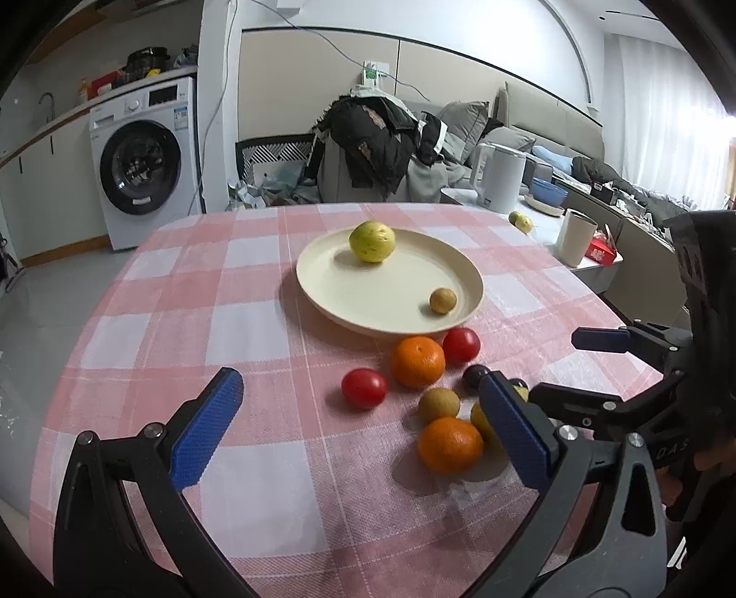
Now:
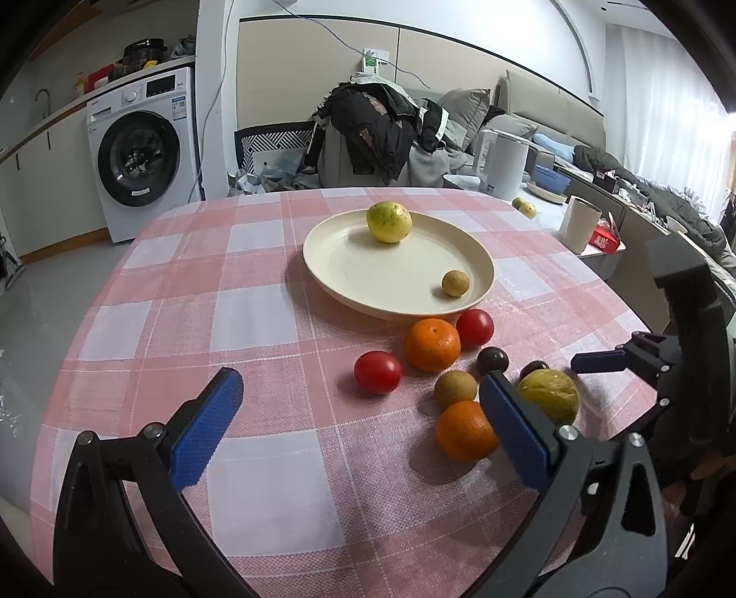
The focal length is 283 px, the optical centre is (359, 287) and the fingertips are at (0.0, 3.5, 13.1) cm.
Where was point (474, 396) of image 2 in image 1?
[457, 412]
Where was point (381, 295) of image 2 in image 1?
[368, 313]
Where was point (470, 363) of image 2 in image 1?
[455, 380]
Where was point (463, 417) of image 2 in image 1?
[444, 432]
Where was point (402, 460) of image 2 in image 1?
[385, 472]
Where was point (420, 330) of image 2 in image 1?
[406, 348]
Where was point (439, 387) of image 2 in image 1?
[422, 403]
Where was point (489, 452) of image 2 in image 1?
[469, 465]
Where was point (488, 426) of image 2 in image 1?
[466, 440]
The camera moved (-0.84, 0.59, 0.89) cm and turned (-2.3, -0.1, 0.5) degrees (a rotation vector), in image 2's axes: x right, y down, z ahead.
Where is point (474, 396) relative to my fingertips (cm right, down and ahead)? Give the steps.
In image 1: (457, 412)
Lens distortion: too large to triangulate
Depth ~ 16.5 cm
Right of the camera ~ 7.6 cm
Down from the camera ~ 7.2 cm
Offset = (right, down, depth) - fingertips = (7.6, 7.2, 16.5) - (0.0, 3.5, 13.1) = (7.6, 3.7, 3.4) cm
If I closed now, would that point be between the fingertips? no
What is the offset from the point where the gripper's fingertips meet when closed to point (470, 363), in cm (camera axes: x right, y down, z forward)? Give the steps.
In image 1: (455, 380)
Lens distortion: too large to triangulate
Depth ~ 20.7 cm
Right of the camera ~ 8.9 cm
Down from the camera ~ 6.0 cm
Offset = (right, down, depth) - fingertips = (8.9, 6.0, 20.7) - (0.0, 3.5, 13.1) = (8.9, 2.5, 7.6) cm
If I closed now, would that point be between the fingertips? no
